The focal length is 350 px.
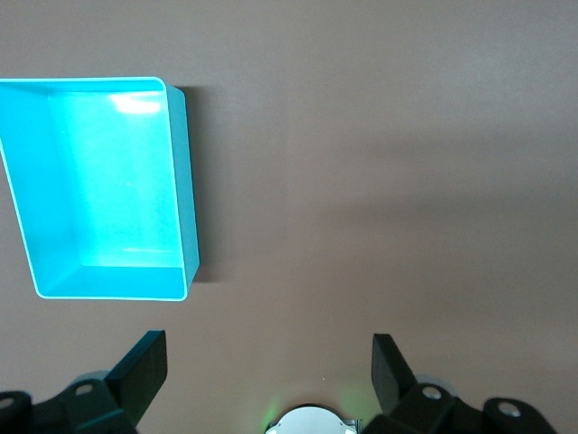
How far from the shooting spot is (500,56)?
0.511 metres

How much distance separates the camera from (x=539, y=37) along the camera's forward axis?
0.503 meters

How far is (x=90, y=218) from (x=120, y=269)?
0.104m

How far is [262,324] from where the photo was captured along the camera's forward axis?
658 millimetres

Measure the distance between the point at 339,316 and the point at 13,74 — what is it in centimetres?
66.8

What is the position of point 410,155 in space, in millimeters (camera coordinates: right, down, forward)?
(189, -105, 557)

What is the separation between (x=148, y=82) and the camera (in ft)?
1.519

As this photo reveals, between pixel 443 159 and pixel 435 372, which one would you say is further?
pixel 435 372

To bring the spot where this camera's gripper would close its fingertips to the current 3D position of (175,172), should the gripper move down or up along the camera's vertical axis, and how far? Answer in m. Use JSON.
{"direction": "up", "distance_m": 0.131}

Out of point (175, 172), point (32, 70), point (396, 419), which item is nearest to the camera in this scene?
point (396, 419)

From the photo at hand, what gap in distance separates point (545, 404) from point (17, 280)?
104.7cm

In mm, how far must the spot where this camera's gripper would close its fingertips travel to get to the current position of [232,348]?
553

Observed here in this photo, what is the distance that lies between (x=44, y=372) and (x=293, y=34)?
799 millimetres

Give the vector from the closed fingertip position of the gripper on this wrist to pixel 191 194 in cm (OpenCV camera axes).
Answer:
(-15.4, -10.5, 40.7)

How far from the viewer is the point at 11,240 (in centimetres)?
62.5

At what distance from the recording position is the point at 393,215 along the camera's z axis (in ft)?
1.927

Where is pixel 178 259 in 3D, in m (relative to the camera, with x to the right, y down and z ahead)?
(-0.203, 0.070, 0.626)

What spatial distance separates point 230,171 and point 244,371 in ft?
1.297

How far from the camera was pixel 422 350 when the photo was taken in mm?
662

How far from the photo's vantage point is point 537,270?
1.991 feet

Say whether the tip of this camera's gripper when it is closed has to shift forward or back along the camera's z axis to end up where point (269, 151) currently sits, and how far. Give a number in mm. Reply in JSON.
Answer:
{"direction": "forward", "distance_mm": 399}

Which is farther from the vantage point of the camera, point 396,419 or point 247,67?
point 247,67

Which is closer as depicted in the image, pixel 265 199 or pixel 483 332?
pixel 265 199

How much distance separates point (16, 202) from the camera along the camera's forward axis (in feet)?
1.651

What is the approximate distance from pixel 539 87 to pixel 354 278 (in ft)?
1.352

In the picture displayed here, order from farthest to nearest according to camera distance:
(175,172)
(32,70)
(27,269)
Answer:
(27,269), (32,70), (175,172)

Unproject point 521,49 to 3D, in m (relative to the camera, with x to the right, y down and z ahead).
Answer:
(0.336, -0.251, 0.508)
